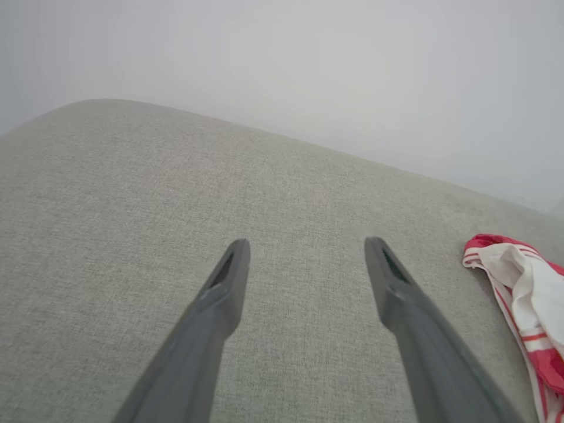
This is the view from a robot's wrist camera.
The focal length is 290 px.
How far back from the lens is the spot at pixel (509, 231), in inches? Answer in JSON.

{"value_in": 13}

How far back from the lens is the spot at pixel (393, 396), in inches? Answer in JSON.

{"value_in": 7}

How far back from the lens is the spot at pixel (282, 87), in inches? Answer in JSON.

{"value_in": 22}

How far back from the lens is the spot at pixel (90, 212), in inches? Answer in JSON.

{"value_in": 10}

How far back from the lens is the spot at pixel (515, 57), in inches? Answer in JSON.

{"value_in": 19}

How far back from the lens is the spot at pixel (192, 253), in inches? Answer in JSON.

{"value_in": 9}

